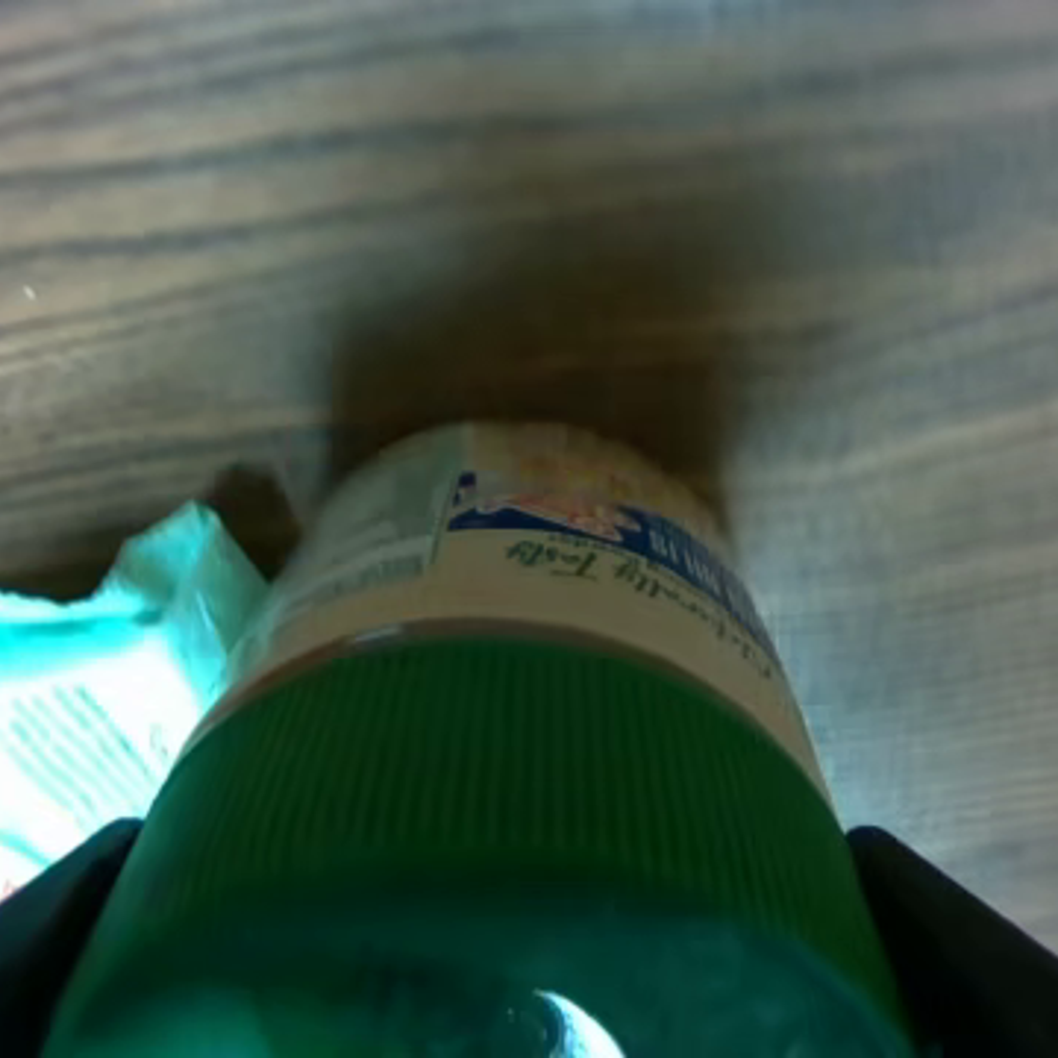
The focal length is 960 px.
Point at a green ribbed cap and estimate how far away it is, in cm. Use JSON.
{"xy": [451, 765], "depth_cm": 7.3}
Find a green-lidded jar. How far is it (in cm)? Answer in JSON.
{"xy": [492, 853], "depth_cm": 6.6}
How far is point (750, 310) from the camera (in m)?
0.13
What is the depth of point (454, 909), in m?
0.06
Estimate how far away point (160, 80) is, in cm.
12.1
